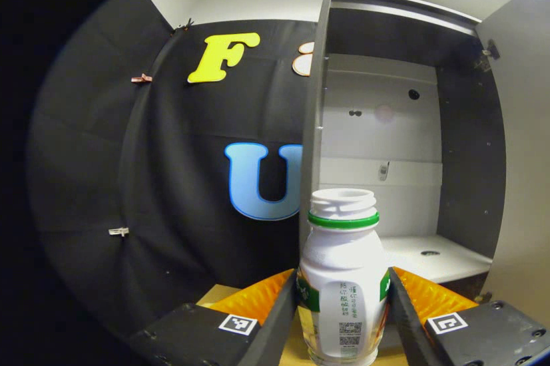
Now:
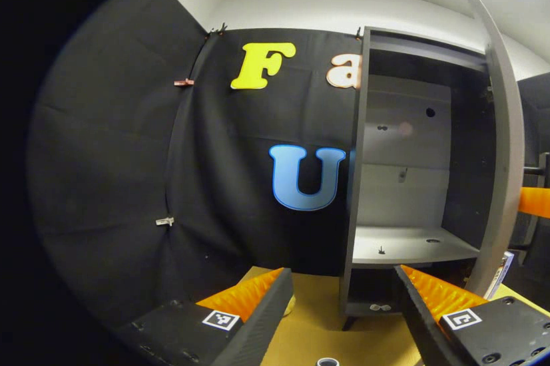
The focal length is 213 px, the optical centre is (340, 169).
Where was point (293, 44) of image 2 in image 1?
[258, 34]
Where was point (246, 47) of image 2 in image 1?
[208, 40]
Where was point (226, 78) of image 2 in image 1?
[184, 72]
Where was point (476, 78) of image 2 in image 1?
[466, 47]
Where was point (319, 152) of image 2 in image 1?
[282, 150]
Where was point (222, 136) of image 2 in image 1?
[175, 135]
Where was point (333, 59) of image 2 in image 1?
[301, 47]
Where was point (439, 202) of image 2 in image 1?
[432, 204]
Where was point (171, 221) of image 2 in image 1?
[125, 232]
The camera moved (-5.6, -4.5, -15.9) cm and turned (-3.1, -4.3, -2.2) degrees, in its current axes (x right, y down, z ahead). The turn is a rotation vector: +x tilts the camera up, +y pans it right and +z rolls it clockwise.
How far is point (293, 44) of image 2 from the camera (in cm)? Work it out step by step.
Same point in image 1: (258, 34)
Lens distortion: too large to triangulate
Estimated depth ≈ 87.3 cm
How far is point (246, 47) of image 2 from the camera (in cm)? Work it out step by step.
Same point in image 1: (208, 40)
Lens distortion: too large to triangulate
Estimated depth ≈ 82.4 cm
